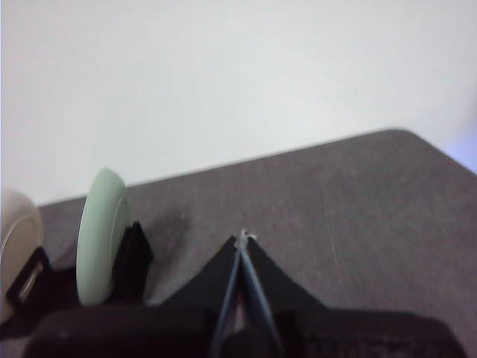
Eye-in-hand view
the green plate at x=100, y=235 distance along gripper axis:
234 mm
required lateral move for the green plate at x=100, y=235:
Left
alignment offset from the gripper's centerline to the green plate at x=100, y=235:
Left: 170 mm, down: 136 mm
